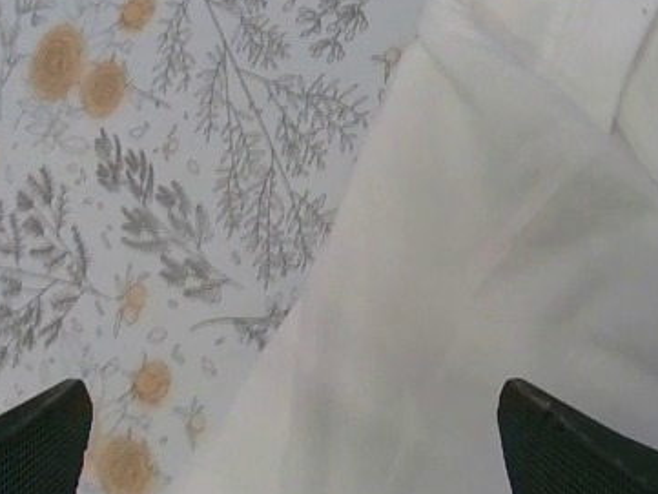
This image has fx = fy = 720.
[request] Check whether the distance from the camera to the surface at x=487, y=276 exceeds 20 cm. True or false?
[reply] true
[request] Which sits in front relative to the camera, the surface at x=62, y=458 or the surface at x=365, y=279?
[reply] Checking the surface at x=62, y=458 against the surface at x=365, y=279, the one with less depth is the surface at x=62, y=458.
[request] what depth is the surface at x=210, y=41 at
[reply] The surface at x=210, y=41 sits 31.2 cm from the camera.
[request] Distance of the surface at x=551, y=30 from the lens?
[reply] Relative to the camera, the surface at x=551, y=30 sits at a depth of 24.1 cm.
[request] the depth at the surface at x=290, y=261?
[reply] The estimated depth of the surface at x=290, y=261 from the camera is 27.4 cm.
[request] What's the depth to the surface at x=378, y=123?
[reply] From where the picture was taken, the surface at x=378, y=123 is about 26.6 cm away.
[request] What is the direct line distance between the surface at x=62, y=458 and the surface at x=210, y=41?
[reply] Measured point to point, the surface at x=62, y=458 and the surface at x=210, y=41 are 22.5 cm apart.
